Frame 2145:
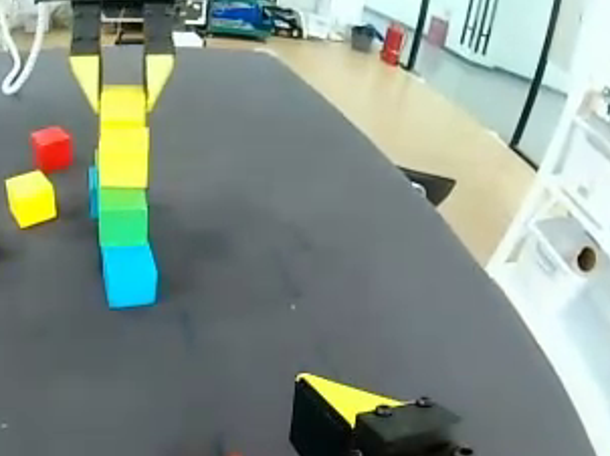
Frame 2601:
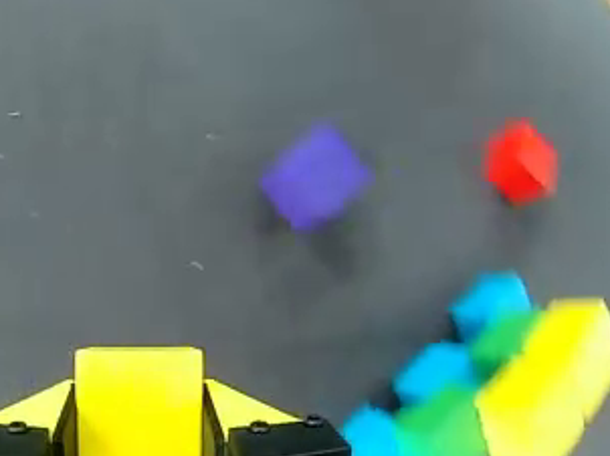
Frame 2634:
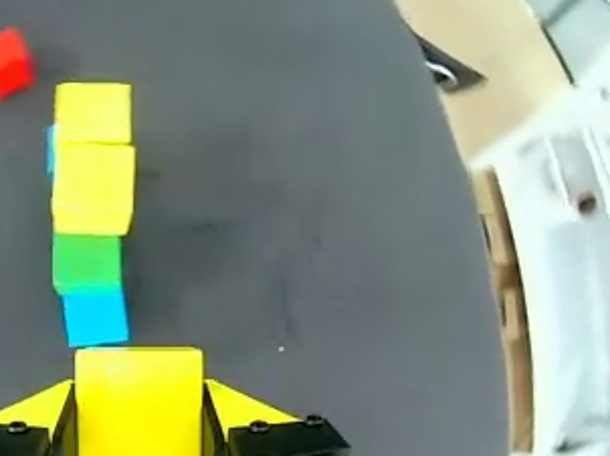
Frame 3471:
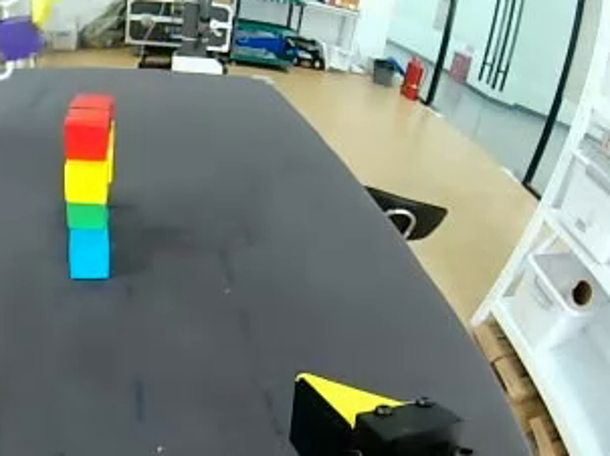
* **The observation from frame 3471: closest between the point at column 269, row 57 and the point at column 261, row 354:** the point at column 261, row 354
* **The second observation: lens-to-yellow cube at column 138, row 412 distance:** 0.3 ft
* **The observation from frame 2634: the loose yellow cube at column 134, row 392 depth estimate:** 0.3 ft
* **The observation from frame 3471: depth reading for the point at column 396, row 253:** 1.5 ft
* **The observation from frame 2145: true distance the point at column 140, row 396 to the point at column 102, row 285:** 0.3 ft
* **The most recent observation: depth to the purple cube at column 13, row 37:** 0.8 ft
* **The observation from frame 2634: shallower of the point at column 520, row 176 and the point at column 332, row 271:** the point at column 332, row 271
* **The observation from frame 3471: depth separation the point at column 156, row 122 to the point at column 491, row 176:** 9.3 ft
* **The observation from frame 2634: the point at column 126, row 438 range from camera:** 0.3 ft
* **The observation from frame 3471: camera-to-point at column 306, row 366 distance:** 1.0 ft
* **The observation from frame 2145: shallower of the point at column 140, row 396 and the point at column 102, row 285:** the point at column 140, row 396
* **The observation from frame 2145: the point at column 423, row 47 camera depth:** 14.8 ft
